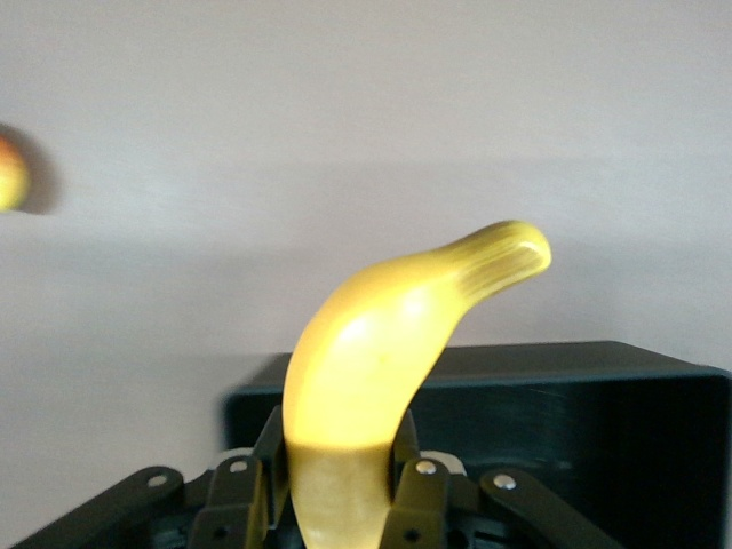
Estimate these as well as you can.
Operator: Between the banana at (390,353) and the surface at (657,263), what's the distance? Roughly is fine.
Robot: About 34 centimeters apart.
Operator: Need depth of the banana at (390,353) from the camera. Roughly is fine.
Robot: It's about 12 centimeters away.
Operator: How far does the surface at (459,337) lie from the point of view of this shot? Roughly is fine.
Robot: Roughly 37 centimeters from the viewpoint.
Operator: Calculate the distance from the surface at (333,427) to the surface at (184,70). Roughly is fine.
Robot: I get 32 centimeters.
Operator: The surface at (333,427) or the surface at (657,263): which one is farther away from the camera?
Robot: That's the surface at (657,263).
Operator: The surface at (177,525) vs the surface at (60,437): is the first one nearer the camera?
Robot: yep
